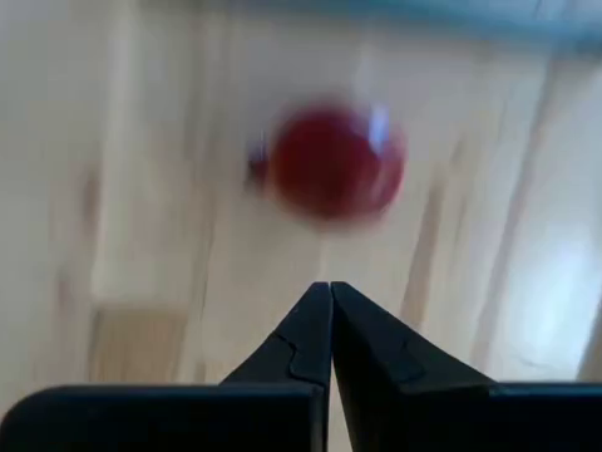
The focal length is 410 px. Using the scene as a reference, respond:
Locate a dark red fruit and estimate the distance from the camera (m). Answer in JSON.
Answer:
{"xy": [335, 162], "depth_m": 0.156}

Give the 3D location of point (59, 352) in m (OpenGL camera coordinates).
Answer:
(-0.098, -0.051, -0.163)

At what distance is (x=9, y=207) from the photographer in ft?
0.486

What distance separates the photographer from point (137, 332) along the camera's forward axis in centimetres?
16.9

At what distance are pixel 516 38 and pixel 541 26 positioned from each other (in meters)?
0.013

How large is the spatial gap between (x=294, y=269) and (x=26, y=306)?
4.23 inches

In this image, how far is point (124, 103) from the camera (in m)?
0.150

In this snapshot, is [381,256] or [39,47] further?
[381,256]

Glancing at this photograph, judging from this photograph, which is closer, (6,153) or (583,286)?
(6,153)

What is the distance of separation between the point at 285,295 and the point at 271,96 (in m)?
0.085

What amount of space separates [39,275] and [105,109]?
0.226 ft

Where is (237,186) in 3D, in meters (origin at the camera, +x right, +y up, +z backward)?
(-0.026, 0.016, -0.167)

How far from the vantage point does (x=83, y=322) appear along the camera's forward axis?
163 mm

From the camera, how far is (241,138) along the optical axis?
163 millimetres

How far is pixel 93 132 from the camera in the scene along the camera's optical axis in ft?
0.491

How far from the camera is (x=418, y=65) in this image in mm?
174

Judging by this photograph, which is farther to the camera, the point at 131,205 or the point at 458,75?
the point at 458,75

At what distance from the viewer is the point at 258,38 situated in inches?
6.18
